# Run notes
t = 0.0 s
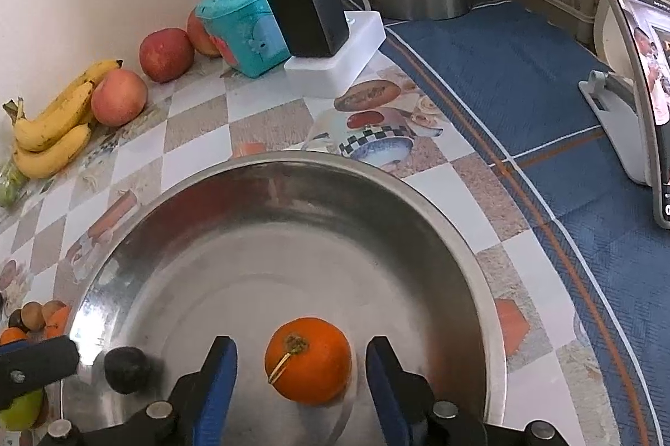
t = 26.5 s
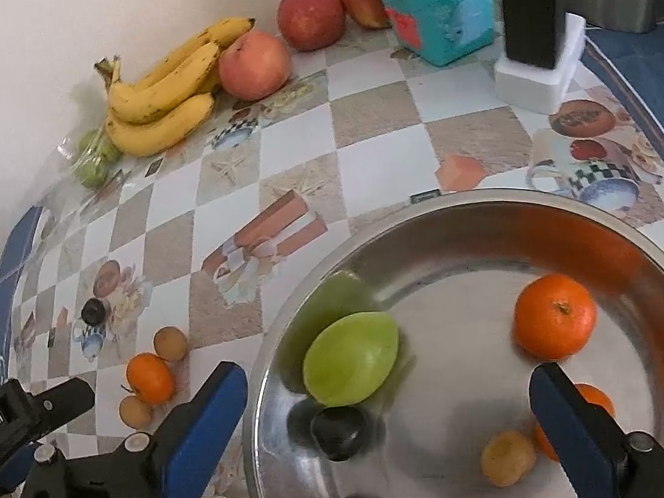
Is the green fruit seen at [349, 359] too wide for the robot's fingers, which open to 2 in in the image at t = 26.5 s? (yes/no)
no
